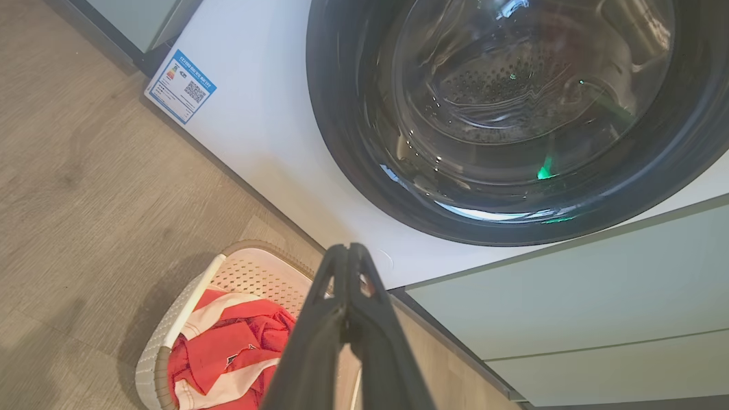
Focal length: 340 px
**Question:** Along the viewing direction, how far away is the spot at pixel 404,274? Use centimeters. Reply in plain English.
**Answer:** The spot at pixel 404,274 is at a depth of 71 centimeters.

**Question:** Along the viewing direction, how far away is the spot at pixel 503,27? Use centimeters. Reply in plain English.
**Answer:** The spot at pixel 503,27 is at a depth of 38 centimeters.

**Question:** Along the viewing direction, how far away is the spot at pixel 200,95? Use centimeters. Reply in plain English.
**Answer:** The spot at pixel 200,95 is at a depth of 50 centimeters.

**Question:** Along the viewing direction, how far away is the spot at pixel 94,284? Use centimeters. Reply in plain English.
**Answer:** The spot at pixel 94,284 is at a depth of 40 centimeters.

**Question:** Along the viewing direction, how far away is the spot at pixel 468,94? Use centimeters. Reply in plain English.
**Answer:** The spot at pixel 468,94 is at a depth of 44 centimeters.

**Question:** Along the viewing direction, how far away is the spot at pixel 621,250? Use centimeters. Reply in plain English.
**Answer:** The spot at pixel 621,250 is at a depth of 56 centimeters.

